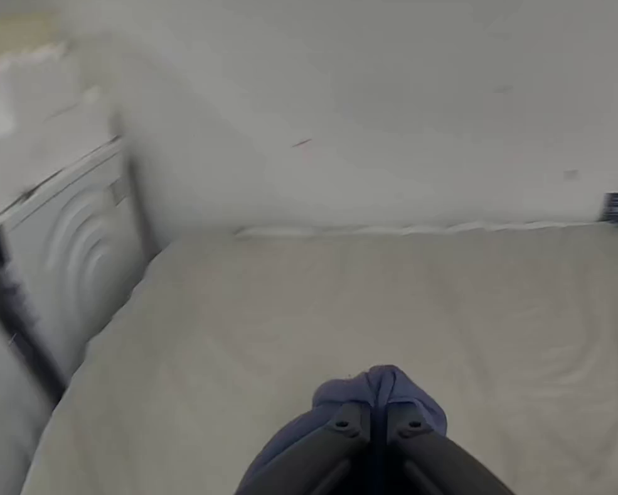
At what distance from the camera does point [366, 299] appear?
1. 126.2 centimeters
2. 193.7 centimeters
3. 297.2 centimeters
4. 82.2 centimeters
4
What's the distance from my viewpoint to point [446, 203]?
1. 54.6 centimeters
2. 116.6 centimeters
2
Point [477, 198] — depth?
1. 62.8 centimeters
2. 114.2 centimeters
2
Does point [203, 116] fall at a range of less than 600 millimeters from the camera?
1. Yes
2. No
2
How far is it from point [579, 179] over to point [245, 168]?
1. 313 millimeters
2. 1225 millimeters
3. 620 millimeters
2
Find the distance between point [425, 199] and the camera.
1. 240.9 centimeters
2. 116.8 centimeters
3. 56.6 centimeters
2
